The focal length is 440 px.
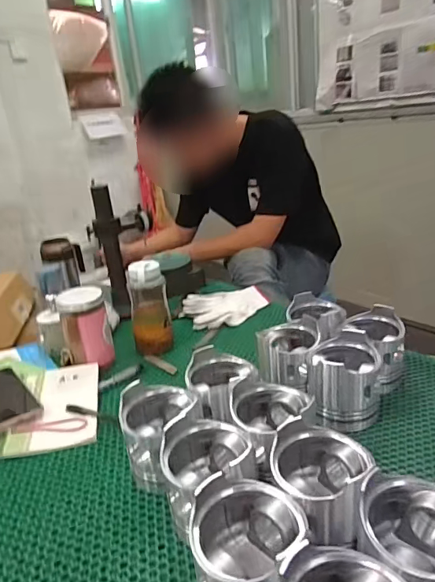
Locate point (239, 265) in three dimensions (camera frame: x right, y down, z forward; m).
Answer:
(0.061, -0.071, 1.217)

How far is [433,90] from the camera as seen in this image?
180.6 cm

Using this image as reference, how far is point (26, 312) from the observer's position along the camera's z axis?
105.9cm

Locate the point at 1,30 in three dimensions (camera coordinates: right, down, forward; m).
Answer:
(-1.138, -1.369, 2.378)

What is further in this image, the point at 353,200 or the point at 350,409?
the point at 353,200

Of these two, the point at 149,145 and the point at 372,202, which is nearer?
the point at 149,145

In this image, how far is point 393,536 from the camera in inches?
16.34

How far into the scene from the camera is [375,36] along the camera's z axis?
5.960 feet

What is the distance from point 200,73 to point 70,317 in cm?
73.4

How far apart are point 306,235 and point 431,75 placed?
3.040ft

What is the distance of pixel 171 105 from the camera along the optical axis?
3.967 feet

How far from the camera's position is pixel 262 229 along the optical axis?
1.300m

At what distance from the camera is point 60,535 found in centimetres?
49.8

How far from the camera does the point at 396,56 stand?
1.811 metres

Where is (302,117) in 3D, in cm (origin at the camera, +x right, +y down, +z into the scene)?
(43.0, -87.4, 225.8)

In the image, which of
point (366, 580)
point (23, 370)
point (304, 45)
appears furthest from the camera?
point (304, 45)

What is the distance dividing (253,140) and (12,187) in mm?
1648

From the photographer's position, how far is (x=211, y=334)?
93.9 centimetres

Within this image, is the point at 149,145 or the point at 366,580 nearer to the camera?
the point at 366,580

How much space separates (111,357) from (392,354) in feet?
1.637

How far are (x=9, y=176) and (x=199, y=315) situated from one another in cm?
193.6

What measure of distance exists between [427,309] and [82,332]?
2.024 metres

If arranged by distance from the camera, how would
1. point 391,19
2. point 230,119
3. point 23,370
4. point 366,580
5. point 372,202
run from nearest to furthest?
1. point 366,580
2. point 23,370
3. point 230,119
4. point 391,19
5. point 372,202
